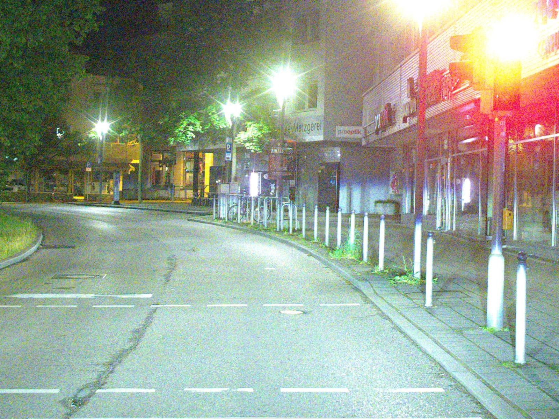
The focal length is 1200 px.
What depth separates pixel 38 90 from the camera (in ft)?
96.5

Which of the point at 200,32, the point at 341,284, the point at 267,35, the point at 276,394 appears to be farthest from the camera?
the point at 200,32

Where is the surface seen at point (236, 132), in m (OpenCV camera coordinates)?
(-2.01, -3.54, 55.74)

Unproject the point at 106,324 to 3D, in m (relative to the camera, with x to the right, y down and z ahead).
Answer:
(-1.90, 1.25, 13.14)

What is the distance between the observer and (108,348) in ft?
36.5

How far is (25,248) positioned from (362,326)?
13.5m

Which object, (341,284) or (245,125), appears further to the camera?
(245,125)

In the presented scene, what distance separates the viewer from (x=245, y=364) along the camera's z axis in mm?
10188

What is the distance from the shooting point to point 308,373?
385 inches

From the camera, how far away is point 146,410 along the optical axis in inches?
324

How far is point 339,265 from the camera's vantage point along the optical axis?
21.3 metres

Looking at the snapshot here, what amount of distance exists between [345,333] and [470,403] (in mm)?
3906

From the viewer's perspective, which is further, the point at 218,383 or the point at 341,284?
the point at 341,284

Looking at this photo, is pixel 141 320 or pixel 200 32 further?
pixel 200 32

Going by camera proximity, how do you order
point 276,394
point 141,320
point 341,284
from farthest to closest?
point 341,284 → point 141,320 → point 276,394

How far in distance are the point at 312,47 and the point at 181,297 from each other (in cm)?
4056

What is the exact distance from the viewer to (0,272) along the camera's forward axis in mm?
19673

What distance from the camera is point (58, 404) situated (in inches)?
328

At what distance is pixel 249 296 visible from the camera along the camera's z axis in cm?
1616

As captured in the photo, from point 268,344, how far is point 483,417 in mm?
3854

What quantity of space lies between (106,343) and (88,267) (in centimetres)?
985

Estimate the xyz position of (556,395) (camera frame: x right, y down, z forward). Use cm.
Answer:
(198, 132, 855)

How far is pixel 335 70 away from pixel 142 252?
28786mm
